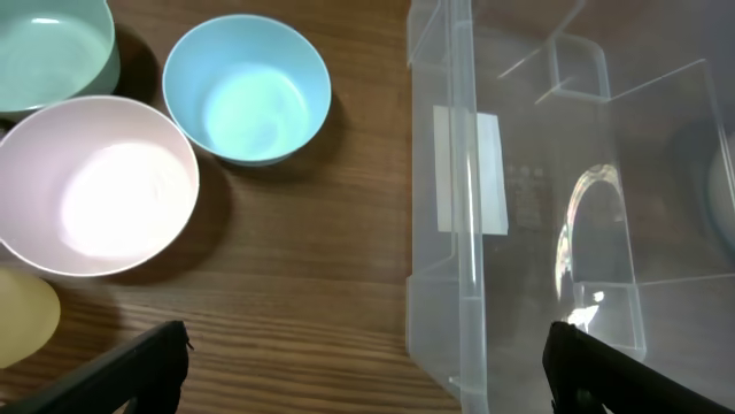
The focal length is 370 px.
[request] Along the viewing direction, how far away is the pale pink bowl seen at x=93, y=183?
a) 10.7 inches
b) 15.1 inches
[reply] a
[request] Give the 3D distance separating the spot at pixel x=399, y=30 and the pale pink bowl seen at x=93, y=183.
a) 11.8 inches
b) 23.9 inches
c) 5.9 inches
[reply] a
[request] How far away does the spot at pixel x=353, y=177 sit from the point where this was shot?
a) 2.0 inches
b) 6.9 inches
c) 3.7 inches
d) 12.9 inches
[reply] d
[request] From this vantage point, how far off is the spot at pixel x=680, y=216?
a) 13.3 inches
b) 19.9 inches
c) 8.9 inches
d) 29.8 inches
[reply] a
